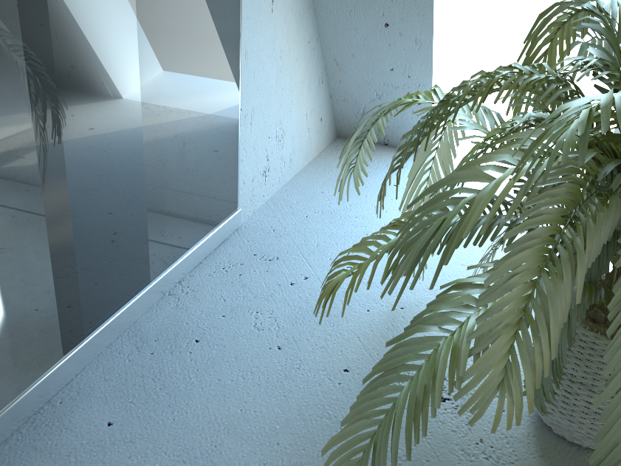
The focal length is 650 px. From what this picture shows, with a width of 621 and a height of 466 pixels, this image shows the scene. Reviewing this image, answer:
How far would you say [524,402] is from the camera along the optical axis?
1.37 meters

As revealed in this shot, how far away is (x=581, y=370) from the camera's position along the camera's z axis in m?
1.16

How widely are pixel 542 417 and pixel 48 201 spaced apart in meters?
1.03

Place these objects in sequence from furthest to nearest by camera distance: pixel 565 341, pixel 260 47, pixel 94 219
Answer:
1. pixel 260 47
2. pixel 94 219
3. pixel 565 341

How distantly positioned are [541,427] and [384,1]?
1435mm

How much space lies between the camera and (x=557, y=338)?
83 cm

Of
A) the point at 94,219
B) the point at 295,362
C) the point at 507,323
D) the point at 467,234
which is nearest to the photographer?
the point at 507,323

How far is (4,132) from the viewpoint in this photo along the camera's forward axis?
41.3 inches

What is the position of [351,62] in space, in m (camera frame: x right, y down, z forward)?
(0.15, -0.64, 2.44)

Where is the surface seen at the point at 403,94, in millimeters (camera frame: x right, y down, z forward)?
(358, -531, 2508)

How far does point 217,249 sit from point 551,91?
3.64ft

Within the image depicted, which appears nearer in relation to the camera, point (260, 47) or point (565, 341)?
point (565, 341)

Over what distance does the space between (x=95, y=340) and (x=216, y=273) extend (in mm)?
434

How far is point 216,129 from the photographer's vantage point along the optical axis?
175 centimetres

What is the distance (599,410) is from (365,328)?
58cm

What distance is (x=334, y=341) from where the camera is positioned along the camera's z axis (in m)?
1.52

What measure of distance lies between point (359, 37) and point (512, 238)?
1449mm

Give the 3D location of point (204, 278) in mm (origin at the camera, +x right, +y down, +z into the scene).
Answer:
(-280, 119, 1743)

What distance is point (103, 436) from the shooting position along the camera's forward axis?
1.22 metres

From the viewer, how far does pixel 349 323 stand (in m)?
1.59

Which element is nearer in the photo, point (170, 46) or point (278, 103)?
point (170, 46)

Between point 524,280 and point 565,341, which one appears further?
point 565,341

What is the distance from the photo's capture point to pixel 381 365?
0.91 metres
